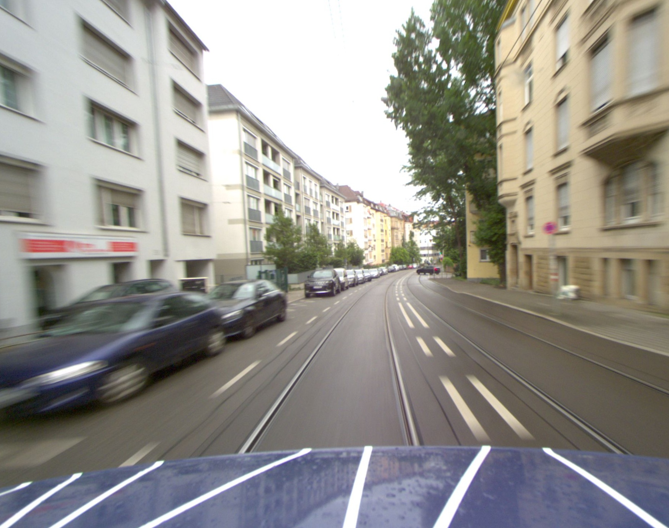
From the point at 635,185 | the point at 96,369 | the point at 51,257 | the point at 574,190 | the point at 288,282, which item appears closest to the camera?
the point at 96,369

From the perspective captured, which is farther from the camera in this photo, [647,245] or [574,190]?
[574,190]

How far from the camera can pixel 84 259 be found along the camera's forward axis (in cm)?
1312

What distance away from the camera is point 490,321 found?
1019 centimetres

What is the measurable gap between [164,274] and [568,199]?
62.7ft

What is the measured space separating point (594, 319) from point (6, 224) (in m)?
17.2

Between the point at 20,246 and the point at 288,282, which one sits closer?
the point at 20,246

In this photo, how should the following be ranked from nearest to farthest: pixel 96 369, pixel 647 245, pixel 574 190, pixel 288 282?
pixel 96 369
pixel 647 245
pixel 574 190
pixel 288 282

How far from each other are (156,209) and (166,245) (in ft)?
5.62

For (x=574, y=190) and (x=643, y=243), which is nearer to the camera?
(x=643, y=243)

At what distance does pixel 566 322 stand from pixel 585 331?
116 centimetres

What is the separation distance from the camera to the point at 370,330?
31.5ft

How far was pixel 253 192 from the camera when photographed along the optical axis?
31573 mm

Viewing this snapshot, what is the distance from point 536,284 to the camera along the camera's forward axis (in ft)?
57.6

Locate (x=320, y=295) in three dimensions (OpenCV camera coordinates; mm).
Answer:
(-777, 2212, 24054)

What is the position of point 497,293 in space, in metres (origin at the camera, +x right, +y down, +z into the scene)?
(9.66, 1.73, 19.60)

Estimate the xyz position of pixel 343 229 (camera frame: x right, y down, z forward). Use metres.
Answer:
(2.24, -6.72, 70.00)

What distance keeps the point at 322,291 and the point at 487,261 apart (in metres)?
19.6

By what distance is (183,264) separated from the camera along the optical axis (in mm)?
18402

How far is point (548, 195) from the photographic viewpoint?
630 inches

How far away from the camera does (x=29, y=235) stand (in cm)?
1147

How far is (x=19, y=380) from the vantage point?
14.2ft

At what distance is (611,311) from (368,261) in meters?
66.7
